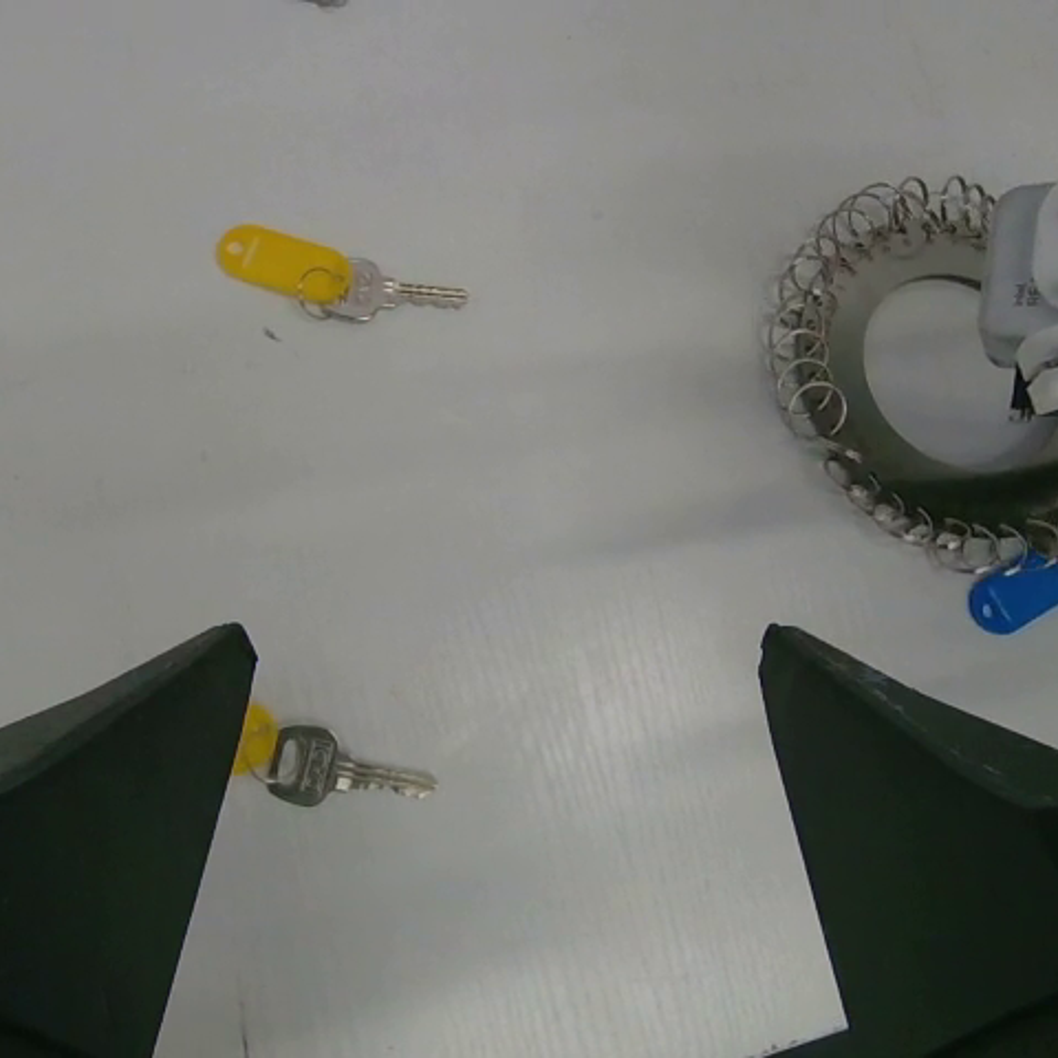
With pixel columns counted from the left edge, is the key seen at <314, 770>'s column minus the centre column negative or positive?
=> negative
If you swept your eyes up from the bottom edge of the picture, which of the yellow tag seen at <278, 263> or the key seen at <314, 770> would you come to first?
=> the key
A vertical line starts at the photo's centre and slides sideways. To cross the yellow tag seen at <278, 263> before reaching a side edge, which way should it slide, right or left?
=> left
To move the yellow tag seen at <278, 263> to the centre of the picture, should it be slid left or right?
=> right
